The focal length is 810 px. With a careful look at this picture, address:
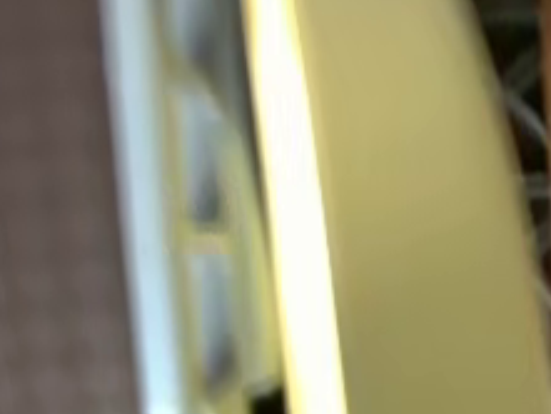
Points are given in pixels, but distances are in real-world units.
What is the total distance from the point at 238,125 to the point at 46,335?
0.117 meters

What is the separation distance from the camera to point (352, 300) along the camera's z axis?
0.239 ft

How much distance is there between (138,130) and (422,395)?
0.127 meters

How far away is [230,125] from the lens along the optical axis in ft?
0.738

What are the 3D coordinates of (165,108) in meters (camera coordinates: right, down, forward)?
(-0.022, -0.021, 0.193)

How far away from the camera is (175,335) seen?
0.184m

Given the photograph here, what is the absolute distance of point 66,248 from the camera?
295mm

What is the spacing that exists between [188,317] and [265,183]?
0.184 ft

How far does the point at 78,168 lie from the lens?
0.968 ft

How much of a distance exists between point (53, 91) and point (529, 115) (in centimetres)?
15.8

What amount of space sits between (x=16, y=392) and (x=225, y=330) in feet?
0.375

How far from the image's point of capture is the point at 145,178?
187 millimetres

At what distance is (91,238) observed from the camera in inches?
11.55

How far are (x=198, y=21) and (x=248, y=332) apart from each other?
8.0cm

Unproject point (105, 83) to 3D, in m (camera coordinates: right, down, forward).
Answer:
(-0.053, -0.039, 0.293)

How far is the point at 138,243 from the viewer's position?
0.186 meters

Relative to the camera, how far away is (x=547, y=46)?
0.242 m

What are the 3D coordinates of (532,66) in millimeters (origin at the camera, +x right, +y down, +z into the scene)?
(78, -44, 244)
